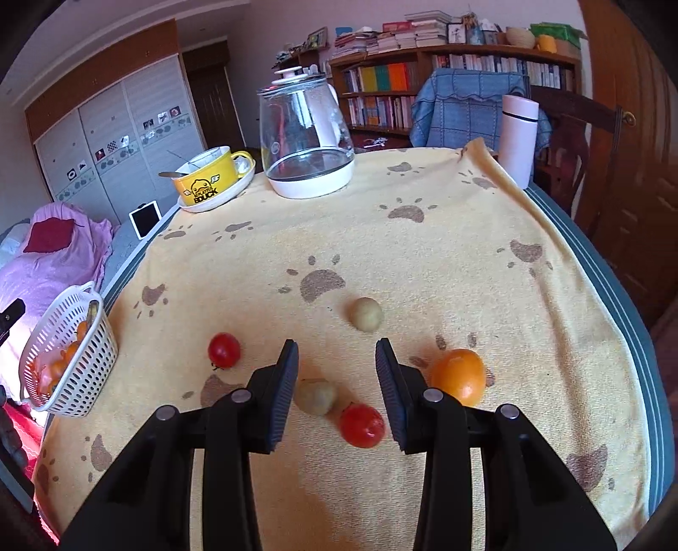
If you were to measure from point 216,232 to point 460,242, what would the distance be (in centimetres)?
33.2

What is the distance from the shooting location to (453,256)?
0.828 ft

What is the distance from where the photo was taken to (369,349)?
0.645 ft

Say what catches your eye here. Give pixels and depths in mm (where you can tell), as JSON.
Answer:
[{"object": "glass kettle", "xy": [307, 140]}, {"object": "saucer", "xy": [227, 196], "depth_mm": 431}, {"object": "orange", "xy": [460, 375], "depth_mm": 135}, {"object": "white tumbler", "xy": [517, 136], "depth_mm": 291}, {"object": "blue cover", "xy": [470, 110], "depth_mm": 811}, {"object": "greenish fruit", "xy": [316, 396], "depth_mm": 155}]

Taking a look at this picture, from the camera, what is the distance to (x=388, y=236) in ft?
0.95

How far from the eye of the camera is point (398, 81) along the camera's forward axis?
1.23 meters

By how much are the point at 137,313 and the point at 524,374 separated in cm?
42.4

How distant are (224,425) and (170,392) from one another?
185 mm

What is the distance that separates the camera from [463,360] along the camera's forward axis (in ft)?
0.46

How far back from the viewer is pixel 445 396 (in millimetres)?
72

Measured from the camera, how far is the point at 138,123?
215.2 cm

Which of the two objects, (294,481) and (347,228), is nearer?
(294,481)

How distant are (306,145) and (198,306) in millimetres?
269

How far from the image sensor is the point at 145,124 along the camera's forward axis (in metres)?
2.22

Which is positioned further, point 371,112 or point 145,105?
point 145,105

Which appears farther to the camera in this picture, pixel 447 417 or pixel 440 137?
pixel 440 137

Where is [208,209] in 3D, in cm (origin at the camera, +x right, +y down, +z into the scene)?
(-24.1, -13.1, 43.7)

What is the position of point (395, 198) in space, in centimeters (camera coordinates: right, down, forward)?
(8.1, -11.2, 34.4)
